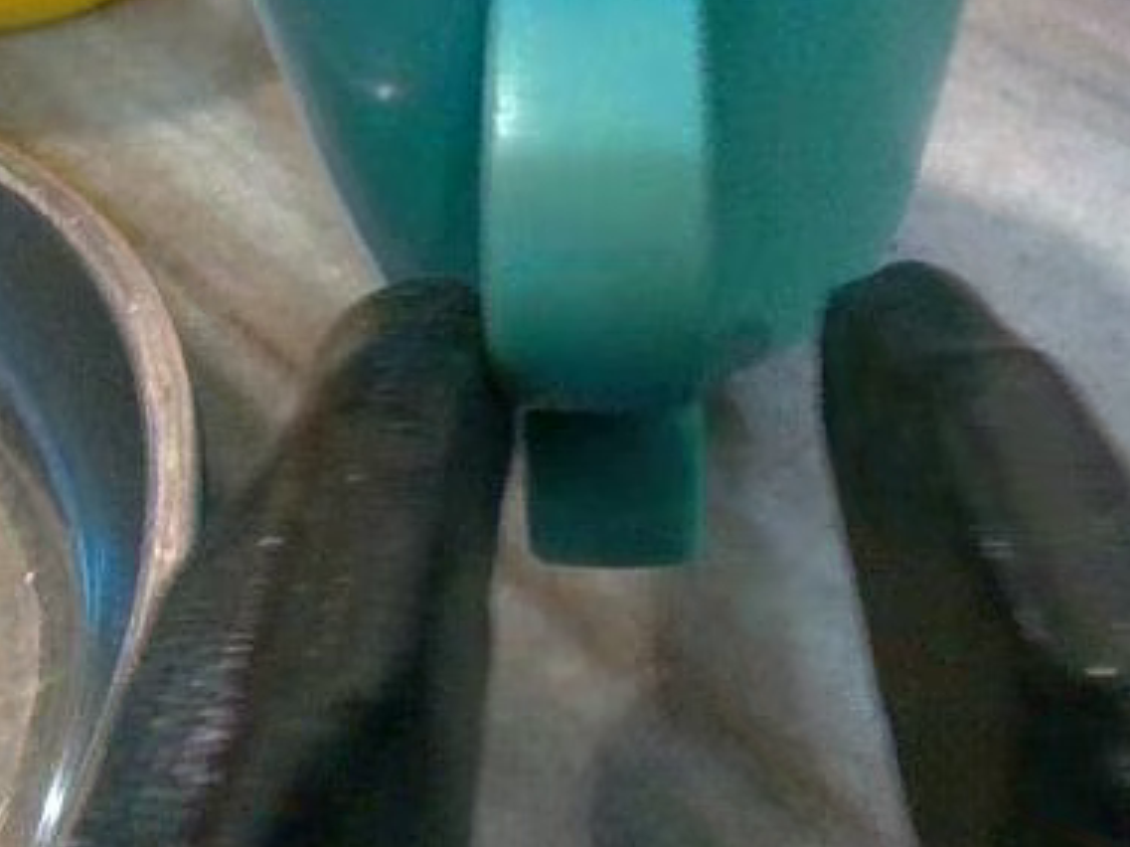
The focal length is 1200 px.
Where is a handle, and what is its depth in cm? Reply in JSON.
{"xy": [597, 198], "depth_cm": 8.2}
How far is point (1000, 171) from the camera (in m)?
0.197
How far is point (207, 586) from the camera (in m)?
0.065
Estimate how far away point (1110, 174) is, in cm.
19.7
